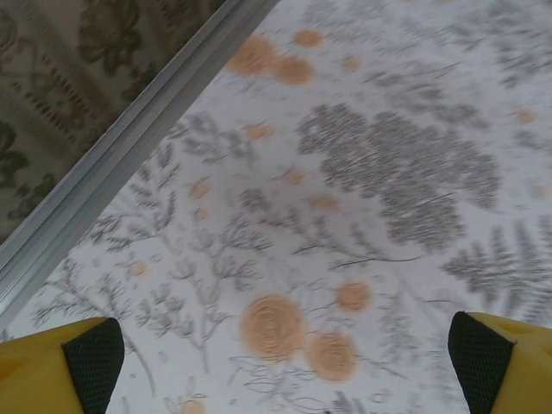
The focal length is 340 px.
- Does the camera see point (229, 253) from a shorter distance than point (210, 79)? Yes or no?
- yes
